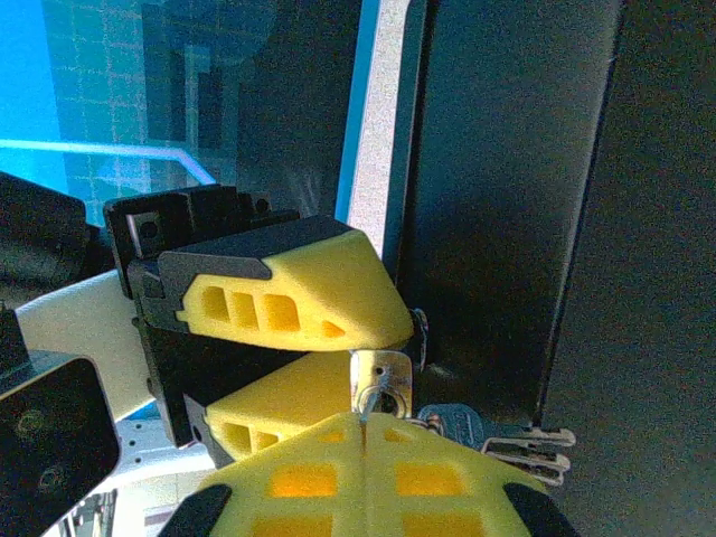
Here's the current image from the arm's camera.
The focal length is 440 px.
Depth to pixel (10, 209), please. Its depth is about 6.9 in.
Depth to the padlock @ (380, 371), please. Its depth is about 4.2 in.
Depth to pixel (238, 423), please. Its depth is about 5.4 in.
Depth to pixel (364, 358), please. Its depth is about 4.2 in.
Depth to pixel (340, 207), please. Its depth is about 30.4 in.
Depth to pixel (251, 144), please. Its depth is about 27.2 in.
